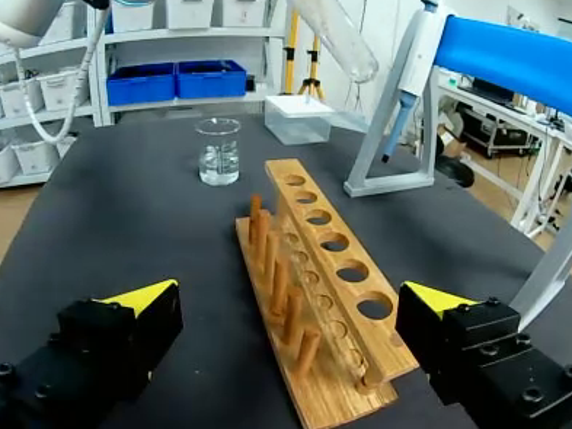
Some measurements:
Q1. Please report the distance between the lens and the spot at pixel [355, 217]. Report lengths in meters.
A1. Roughly 0.39 m.

Q2. Which one is more in the foreground, the spot at pixel [131, 12] or the spot at pixel [307, 389]?
A2. The spot at pixel [307, 389] is in front.

Q3. Need depth of the spot at pixel [430, 162] from the camera. Report lengths in meters.
A3. 0.45 m from the camera.

